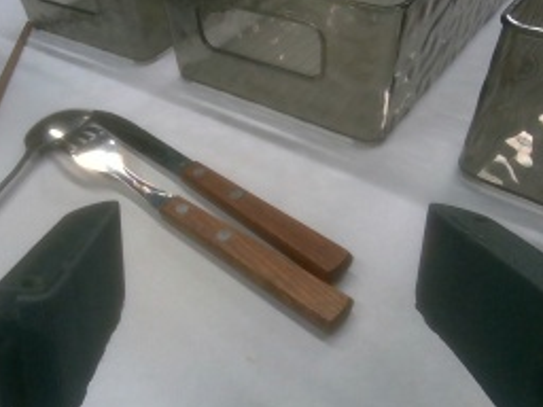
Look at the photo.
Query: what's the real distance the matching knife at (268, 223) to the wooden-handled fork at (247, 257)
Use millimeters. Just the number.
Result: 21
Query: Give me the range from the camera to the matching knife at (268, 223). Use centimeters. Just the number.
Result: 20.7
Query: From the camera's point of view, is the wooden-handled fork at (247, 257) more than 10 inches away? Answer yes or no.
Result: no
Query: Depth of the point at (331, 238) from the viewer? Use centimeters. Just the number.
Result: 21.2
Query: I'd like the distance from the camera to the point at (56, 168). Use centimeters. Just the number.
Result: 25.6
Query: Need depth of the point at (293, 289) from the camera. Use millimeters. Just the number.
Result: 183
